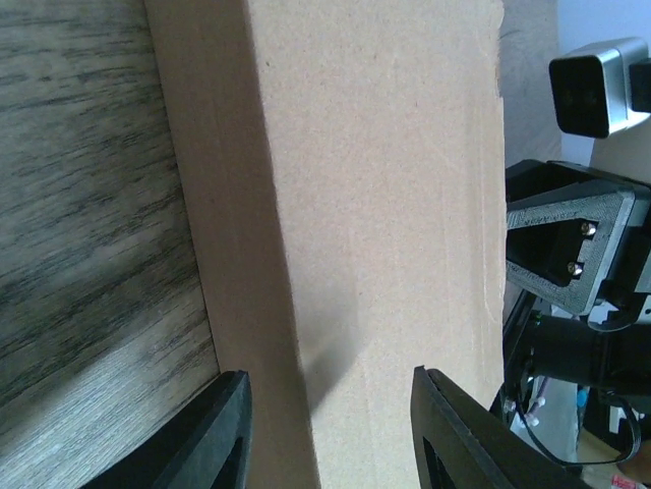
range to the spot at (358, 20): 10.0 centimetres.
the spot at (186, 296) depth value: 12.3 centimetres.
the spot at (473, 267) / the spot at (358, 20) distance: 10.6 centimetres.
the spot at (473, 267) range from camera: 16.6 centimetres.
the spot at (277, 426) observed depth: 10.9 centimetres.
